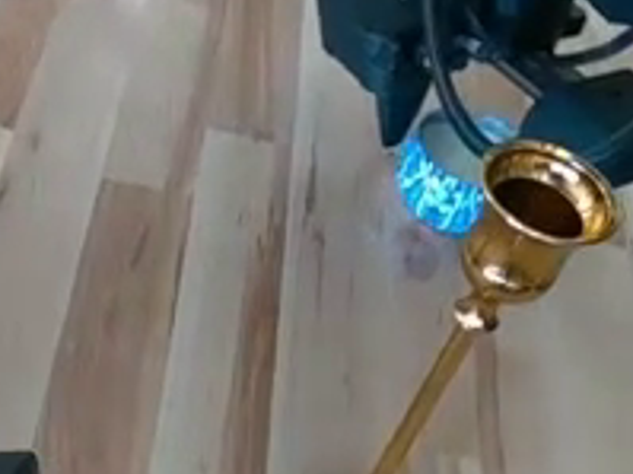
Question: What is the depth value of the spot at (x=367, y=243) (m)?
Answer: The depth is 0.493 m.

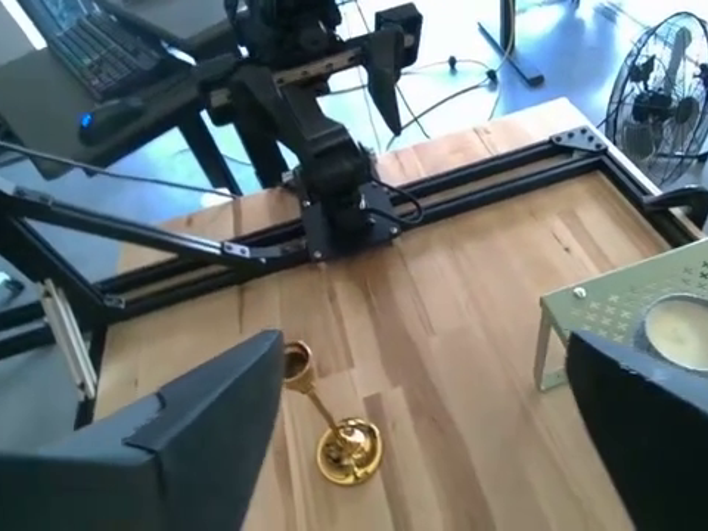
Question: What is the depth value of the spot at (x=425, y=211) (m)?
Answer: The depth is 0.670 m.

